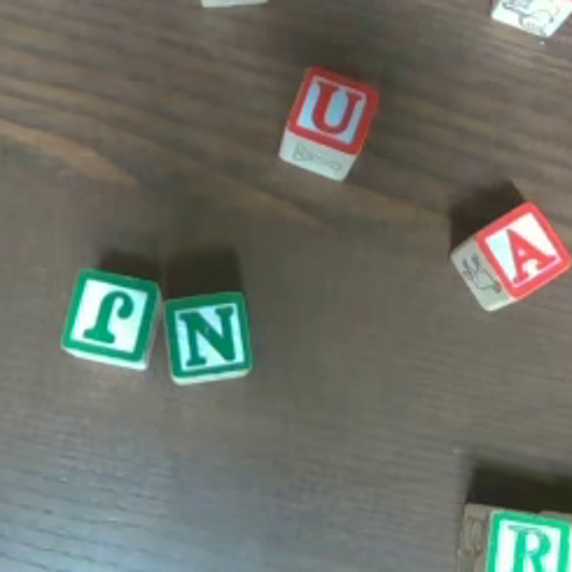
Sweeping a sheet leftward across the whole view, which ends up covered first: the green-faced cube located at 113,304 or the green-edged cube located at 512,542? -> the green-edged cube
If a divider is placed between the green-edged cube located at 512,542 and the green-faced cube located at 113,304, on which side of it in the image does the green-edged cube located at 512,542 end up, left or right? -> right
